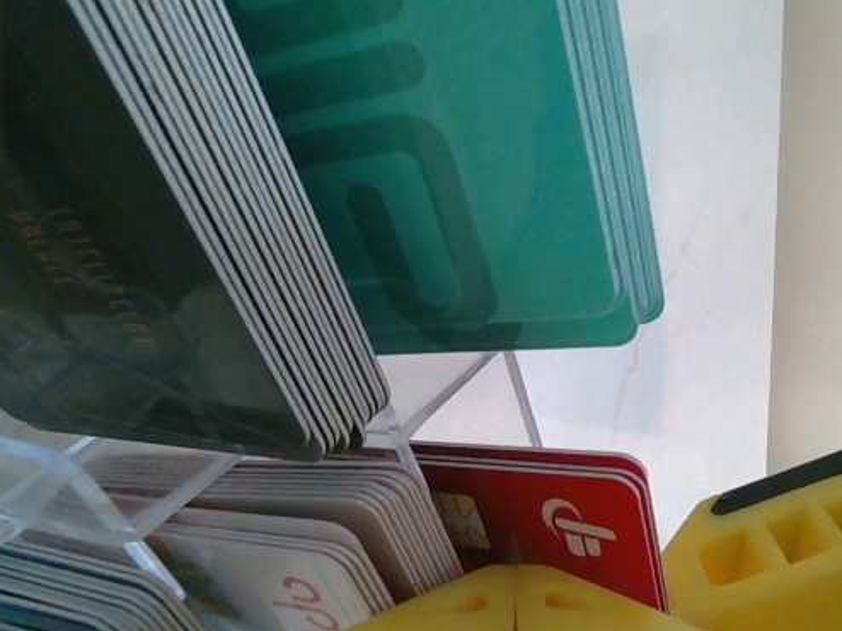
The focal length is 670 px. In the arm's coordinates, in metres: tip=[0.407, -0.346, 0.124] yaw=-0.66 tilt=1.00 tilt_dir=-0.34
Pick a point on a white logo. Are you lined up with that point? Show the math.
White logo: at (554, 514)
Going straight down, the gripper lands at: (144, 466)
Offset right in the picture ≈ -0.002 m
Offset up in the picture ≈ 0.015 m, ignoring height (the point only appears below the landing spot because of the viewpoint)
Picture right, in the arm's axes = (cos(yaw), sin(yaw)) = (cos(-0.66), sin(-0.66)) = (0.790, -0.613)
Picture up, in the arm's axes = (-sin(yaw), cos(yaw)) = (0.613, 0.790)
Move = offset right · picture right + offset up · picture up = -0.002 · (0.790, -0.613) + 0.015 · (0.613, 0.790) = (0.008, 0.013) m
Target = tip + move = (0.407, -0.346) + (0.008, 0.013) = (0.415, -0.333) m
Length of the move = √(0.008² + 0.013²) = 0.015 m
Lined up (within 0.02 m)? 0.015 < 0.02, so yes
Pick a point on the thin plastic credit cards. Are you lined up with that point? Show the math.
Thin plastic credit cards: at (455, 147)
Going straight down, the gripper lands at: (144, 466)
Offset right in the picture ≈ -0.020 m, ignoring height (the point only appears right of the landing spot because of the viewpoint)
Offset up in the picture ≈ 0.059 m
Picture right, in the arm's axes = (cos(yaw), sin(yaw)) = (cos(-0.66), sin(-0.66)) = (0.790, -0.613)
Picture up, in the arm's axes = (-sin(yaw), cos(yaw)) = (0.613, 0.790)
Move = offset right · picture right + offset up · picture up = -0.020 · (0.790, -0.613) + 0.059 · (0.613, 0.790) = (0.020, 0.059) m
Target = tip + move = (0.407, -0.346) + (0.020, 0.059) = (0.427, -0.287) m
Length of the move = √(0.020² + 0.059²) = 0.062 m
Lined up (within 0.02 m)? 0.062 ≥ 0.02, so no
